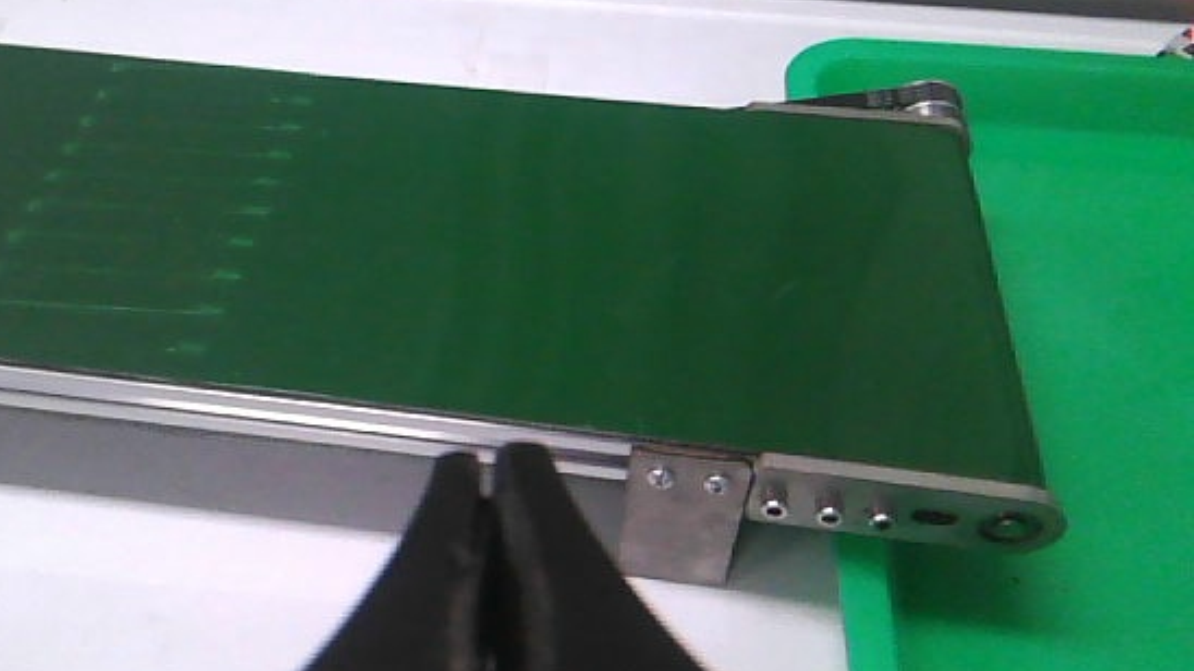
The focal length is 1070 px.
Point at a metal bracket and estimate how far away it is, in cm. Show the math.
Pixel: (683, 508)
Endpoints: (626, 506), (738, 523)
Apparent span = sqrt((738 - 626)^2 + (523 - 506)^2) = 113 px
True span ≈ 3.2 cm
Depth = focal length * true span / apparent span = 1070 * 3.2 / 113 = 30.3 cm
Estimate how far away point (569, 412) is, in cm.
30.0
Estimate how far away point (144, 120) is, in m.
0.387
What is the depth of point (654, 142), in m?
0.380
